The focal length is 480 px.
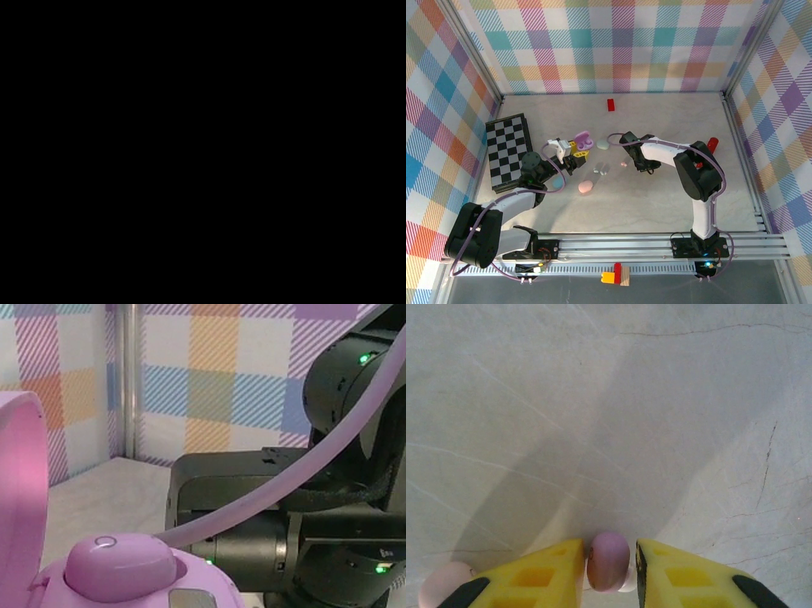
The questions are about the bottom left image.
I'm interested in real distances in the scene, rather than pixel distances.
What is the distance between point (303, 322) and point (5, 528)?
74.4 centimetres

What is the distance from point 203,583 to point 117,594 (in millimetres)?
17

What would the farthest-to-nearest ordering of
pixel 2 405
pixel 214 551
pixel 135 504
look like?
pixel 135 504
pixel 214 551
pixel 2 405

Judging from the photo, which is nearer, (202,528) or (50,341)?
(202,528)

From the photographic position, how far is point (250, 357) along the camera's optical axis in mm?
820

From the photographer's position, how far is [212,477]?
0.22 m

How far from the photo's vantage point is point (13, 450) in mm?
83

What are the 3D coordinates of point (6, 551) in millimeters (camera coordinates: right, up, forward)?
(-36, -17, 82)

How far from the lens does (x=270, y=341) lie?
799 millimetres

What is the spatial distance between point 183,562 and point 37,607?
0.03 meters

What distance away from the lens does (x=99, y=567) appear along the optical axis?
8.0cm

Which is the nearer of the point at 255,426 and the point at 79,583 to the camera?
the point at 79,583

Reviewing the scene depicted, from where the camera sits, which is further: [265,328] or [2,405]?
[265,328]

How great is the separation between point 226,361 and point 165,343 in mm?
122

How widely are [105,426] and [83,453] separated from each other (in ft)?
0.26

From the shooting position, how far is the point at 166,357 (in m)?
0.88

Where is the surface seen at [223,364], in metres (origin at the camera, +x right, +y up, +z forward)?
(0.032, 0.154, 0.842)

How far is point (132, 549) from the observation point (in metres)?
0.08

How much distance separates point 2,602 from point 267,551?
0.17m

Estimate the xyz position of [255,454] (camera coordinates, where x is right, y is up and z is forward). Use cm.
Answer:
(2.6, 0.0, 25.6)

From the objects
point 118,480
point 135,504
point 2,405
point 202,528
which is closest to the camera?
point 2,405

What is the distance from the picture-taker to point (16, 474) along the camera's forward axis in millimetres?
86

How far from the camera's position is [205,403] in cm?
87.3
